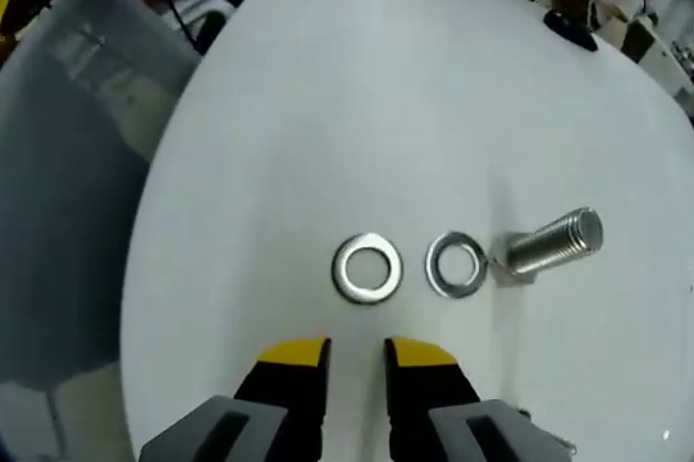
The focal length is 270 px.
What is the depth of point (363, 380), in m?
0.12
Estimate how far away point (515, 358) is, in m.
0.12
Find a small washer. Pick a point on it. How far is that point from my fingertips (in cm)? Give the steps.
Where the fingertips would meet: pixel (355, 343), depth ≈ 12.5 cm
Small washer: pixel (359, 294), depth ≈ 13.0 cm
Forward = object depth − fingertip depth = 13.0 − 12.5 = 0.5 cm
Right of the fingertips ≈ 0.2 cm
Down from the fingertips ≈ -2.5 cm
Straight-line distance = √(forward² + right² + down²) = √(0.5² + 0.2² + (-2.5)²) = 2.6 cm
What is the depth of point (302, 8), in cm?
22.4
